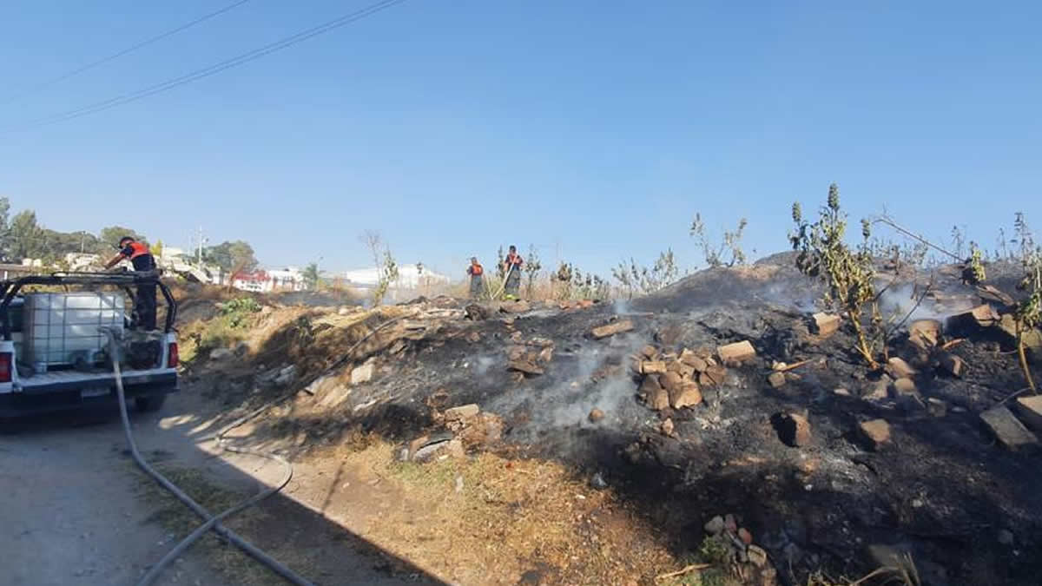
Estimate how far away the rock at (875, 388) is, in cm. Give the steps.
Endpoints: (862, 399), (891, 380)
Physical span ≈ 34.4 cm
Span in pixels = sqrt((891 - 862)^2 + (399 - 380)^2) = 35 px
Focal length ≈ 630 px
Depth = focal length * physical span / span in pixels = 630 * 34.4 / 35 = 619.2 cm
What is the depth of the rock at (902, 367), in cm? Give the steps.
Endpoints: (887, 360), (914, 377)
Physical span ≈ 33.6 cm
Span in pixels = sqrt((914 - 887)^2 + (377 - 360)^2) = 32 px
Depth = focal length * physical span / span in pixels = 630 * 33.6 / 32 = 661.5 cm
